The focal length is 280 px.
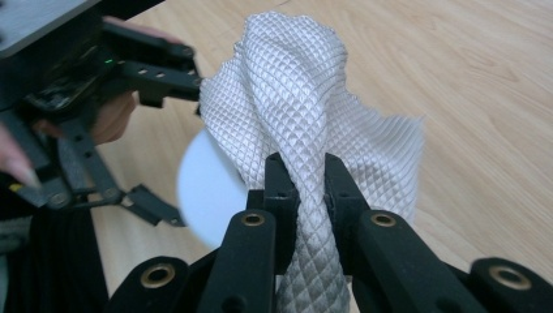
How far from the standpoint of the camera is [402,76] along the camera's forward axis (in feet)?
0.949

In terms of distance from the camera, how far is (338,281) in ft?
0.236

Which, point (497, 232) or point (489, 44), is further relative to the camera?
point (489, 44)

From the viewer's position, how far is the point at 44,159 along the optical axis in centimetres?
14.0

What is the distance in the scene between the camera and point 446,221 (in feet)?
0.704

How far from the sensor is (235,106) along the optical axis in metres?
0.126

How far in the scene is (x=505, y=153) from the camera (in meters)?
0.232

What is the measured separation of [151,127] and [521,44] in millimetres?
395

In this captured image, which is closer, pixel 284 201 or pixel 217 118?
pixel 284 201

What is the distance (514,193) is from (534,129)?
6.5cm

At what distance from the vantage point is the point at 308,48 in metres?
0.114

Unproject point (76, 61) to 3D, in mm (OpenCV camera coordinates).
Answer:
(-109, -51, 153)

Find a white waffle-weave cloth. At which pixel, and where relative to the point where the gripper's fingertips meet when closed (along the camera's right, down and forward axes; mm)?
(307, 91), offset (1, -28, -19)

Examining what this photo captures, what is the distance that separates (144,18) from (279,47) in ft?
1.383

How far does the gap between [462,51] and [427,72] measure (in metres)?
0.046

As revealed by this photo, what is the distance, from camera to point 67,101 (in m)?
0.146

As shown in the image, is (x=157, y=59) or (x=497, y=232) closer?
(x=157, y=59)

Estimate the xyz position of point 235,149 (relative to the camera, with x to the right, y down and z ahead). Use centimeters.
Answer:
(-1.6, -0.3, 11.1)
